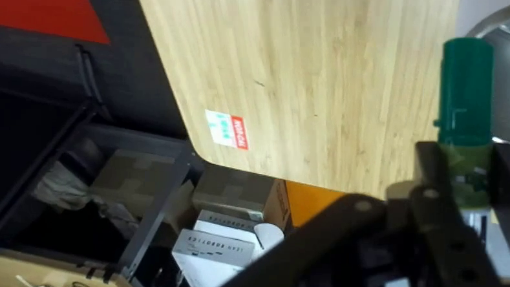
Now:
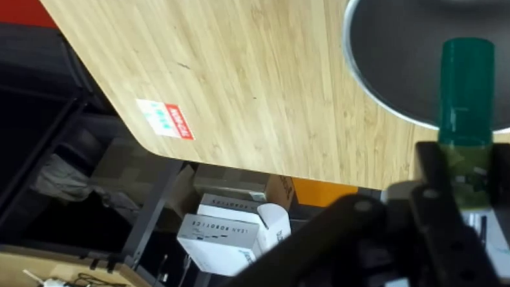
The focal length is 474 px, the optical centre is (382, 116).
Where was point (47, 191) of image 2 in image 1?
[45, 198]
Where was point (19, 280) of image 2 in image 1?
[10, 286]
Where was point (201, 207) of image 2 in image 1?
[199, 223]
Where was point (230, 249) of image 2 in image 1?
[224, 267]
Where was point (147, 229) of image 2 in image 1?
[146, 240]
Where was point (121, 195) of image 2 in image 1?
[119, 206]
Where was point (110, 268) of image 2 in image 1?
[106, 278]
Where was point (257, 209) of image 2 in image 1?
[254, 228]
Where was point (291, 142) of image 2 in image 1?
[340, 157]
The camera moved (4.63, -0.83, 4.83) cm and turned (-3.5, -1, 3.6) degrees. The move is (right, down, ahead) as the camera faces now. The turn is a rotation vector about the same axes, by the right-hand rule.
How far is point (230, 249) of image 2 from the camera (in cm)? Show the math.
Match in image 1: (224, 267)
Lens distortion: small
With the camera's turn undone = (224, 267) rotated by (3.5, 1, -3.6) degrees = (245, 244)
Shift in x = 245 - 230 = 15 px
Pixels from centre = 245 - 382 = -137 px
Depth = (focal length × move right - pixels from centre × move ahead) / shift = (474 × 4.63 - (-137) × 4.83) / 15 = (2194.62 - (-661.71)) / 15 = 2856.33 / 15 = 190.4 cm
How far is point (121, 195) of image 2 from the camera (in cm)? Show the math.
Match in image 1: (119, 206)
Lens distortion: small
With the camera's turn undone = (119, 206) rotated by (3.5, 1, -3.6) degrees = (138, 191)
Shift in x = 138 - 121 = 17 px
Pixels from centre = 138 - 382 = -244 px
Depth = (focal length × move right - pixels from centre × move ahead) / shift = (474 × 4.63 - (-244) × 4.83) / 17 = (2194.62 - (-1178.52)) / 17 = 3373.14 / 17 = 198.4 cm
